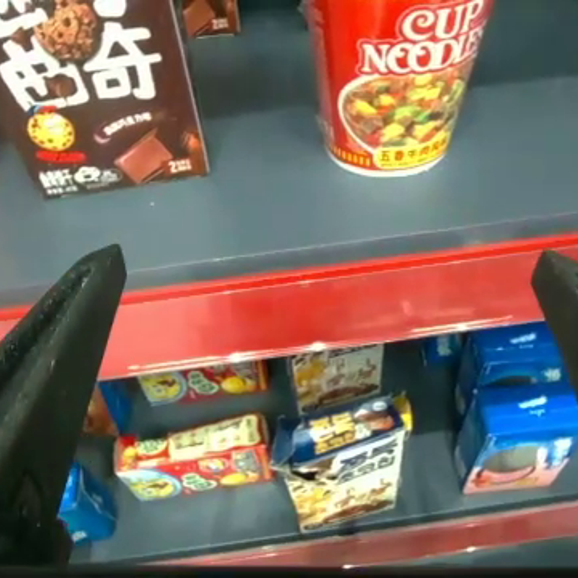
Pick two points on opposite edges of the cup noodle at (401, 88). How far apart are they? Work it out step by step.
Physical span ≈ 6.8 cm
Endpoints: (318, 88), (466, 88)
Span in the image = 466 − 318 = 148 px
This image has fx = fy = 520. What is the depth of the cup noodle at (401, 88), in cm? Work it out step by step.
Depth = focal length × physical span ÷ span in the image = 520 × 6.8 ÷ 148 = 23.9 cm
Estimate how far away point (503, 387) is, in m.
0.50
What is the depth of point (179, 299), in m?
0.23
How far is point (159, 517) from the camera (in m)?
0.57
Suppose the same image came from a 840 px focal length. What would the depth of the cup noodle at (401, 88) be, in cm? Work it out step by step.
Depth = focal length × physical span ÷ span in the image = 840 × 6.8 ÷ 148 = 38.6 cm
